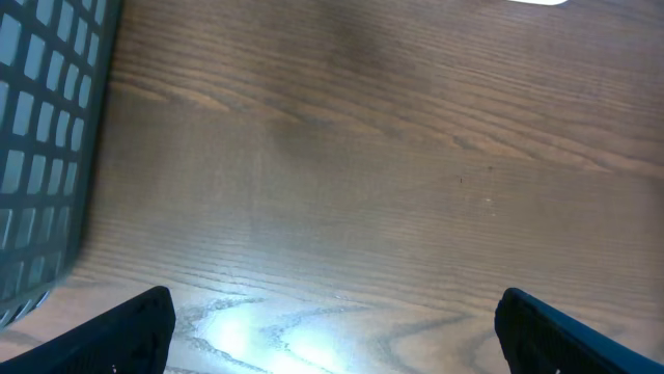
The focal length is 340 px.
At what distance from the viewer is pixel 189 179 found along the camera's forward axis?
33.2 cm

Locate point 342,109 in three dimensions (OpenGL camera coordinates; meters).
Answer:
(0.008, 0.082, -0.358)

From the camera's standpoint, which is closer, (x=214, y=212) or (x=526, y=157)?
(x=214, y=212)

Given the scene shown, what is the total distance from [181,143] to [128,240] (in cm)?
10.5

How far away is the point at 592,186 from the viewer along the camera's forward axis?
0.40 metres

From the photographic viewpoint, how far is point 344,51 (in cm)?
36.2

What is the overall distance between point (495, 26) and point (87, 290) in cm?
51.2

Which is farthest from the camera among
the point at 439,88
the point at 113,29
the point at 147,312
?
the point at 439,88

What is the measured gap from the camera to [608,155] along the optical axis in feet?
1.31

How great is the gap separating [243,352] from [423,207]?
0.24m

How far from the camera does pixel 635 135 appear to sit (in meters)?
0.41

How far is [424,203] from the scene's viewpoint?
36.5cm

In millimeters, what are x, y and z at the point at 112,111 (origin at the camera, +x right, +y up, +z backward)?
(-217, 74, -325)

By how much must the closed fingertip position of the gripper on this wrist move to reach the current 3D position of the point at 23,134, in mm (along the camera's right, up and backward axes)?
(-191, 66, -110)

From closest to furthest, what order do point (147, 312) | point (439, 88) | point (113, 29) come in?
point (147, 312) < point (113, 29) < point (439, 88)

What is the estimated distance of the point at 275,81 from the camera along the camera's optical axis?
34.9 centimetres

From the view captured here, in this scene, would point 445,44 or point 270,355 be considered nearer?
point 270,355

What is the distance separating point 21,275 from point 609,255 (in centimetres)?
56.1

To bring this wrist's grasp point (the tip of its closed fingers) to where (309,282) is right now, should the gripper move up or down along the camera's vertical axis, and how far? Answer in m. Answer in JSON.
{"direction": "down", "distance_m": 0.062}

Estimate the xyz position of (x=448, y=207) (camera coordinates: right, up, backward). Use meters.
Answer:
(0.124, -0.022, -0.368)

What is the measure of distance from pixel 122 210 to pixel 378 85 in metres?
0.29

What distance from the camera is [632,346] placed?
390 mm

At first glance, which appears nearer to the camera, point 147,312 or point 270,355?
point 147,312

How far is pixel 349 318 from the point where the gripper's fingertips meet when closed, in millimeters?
271

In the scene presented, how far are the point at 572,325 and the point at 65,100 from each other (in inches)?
12.52

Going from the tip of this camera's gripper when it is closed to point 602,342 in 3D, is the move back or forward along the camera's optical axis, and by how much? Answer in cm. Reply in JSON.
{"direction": "back", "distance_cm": 3.1}

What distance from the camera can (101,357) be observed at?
0.222 ft
